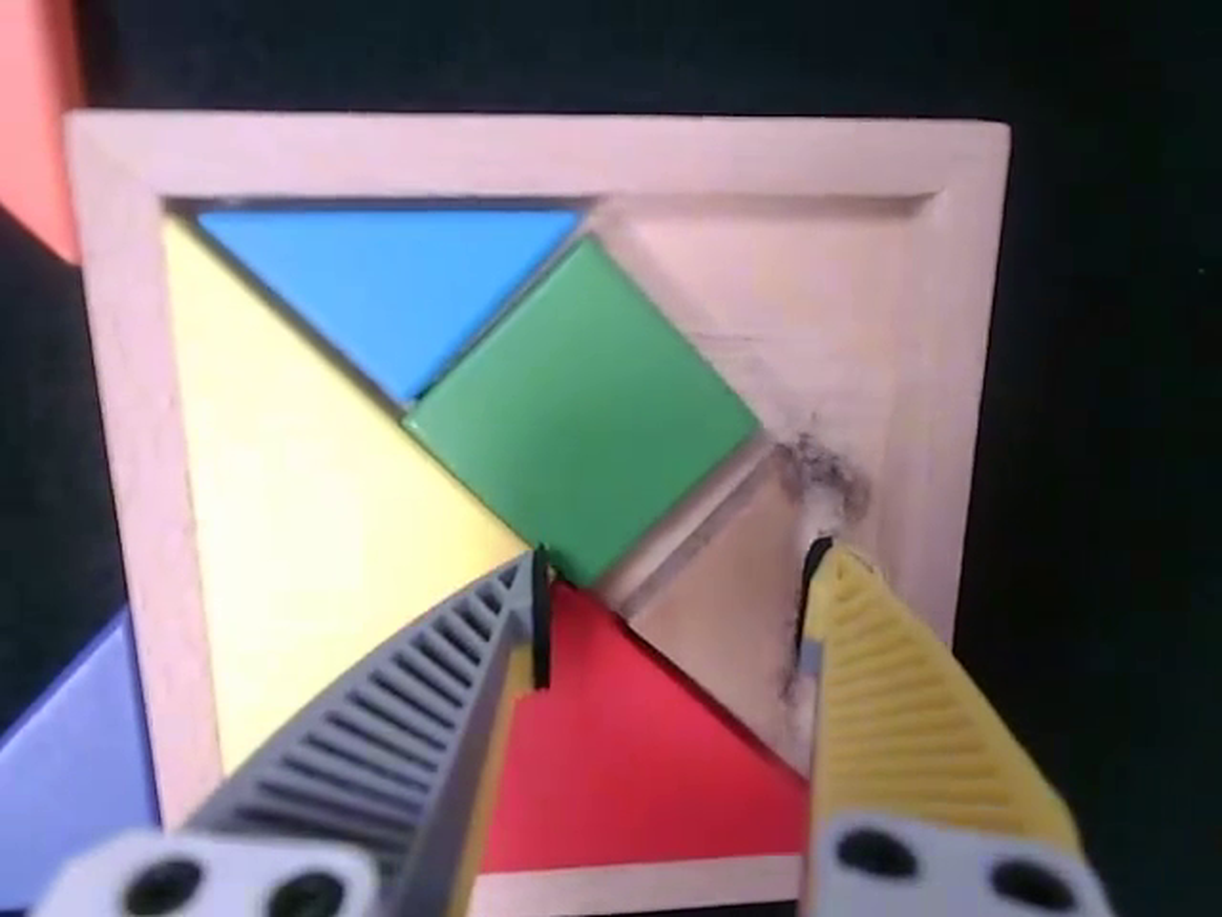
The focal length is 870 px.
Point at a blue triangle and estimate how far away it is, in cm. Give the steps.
Position in the image: (390, 266)
Opposite edges: (389, 207), (389, 396)
Apparent size = 396 - 207 = 189 px
Actual size ≈ 2.5 cm
Depth = focal length * actual size / apparent size = 870 * 2.5 / 189 = 11.5 cm
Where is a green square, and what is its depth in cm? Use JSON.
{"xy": [583, 411], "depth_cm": 11.8}
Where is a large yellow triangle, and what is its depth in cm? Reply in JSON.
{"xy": [306, 495], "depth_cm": 12.0}
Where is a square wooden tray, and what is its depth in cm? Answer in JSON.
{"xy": [535, 149], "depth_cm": 11.0}
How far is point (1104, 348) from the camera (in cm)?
13.1
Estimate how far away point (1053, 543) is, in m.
0.138
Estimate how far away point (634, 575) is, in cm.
13.1
